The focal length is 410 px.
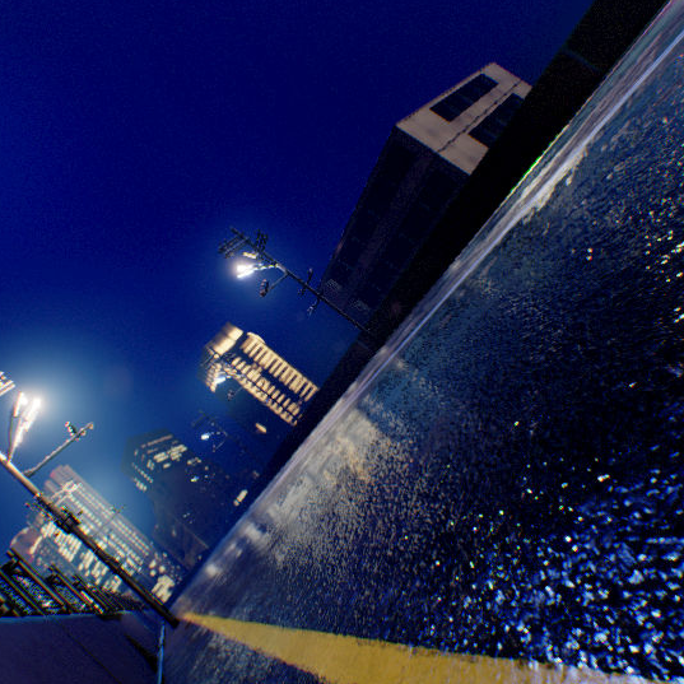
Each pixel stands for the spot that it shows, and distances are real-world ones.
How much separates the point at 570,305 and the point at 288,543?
10.9 ft

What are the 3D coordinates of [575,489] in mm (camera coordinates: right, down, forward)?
(501, 317, 926)

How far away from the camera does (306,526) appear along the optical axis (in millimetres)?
3648

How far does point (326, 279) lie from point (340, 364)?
43.3 ft

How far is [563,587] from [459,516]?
1.76 feet

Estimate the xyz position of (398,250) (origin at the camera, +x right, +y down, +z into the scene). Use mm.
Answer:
(4016, -6771, 29861)

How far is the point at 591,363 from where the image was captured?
1.24 m

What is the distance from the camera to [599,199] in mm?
2493

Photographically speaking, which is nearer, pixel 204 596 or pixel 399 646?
pixel 399 646

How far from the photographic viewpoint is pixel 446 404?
2.34 m

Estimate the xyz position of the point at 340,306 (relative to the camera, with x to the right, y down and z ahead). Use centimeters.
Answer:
(-20, -322, 3572)

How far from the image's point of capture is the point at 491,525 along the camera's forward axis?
1.11m

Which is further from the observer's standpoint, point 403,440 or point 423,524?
point 403,440

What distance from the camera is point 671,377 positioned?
35.6 inches

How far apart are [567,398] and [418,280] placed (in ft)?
53.3

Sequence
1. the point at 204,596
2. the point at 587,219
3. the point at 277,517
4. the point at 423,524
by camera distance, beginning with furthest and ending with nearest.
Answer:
the point at 204,596 > the point at 277,517 > the point at 587,219 > the point at 423,524

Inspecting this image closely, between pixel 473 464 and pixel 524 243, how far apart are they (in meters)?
2.93

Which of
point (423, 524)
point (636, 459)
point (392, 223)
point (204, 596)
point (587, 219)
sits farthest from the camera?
point (392, 223)

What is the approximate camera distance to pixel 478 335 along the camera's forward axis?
284cm

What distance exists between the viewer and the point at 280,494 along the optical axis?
1028cm

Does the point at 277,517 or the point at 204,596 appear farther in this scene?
the point at 204,596

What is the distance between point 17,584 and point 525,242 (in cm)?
722

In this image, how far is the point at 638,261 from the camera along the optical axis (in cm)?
143
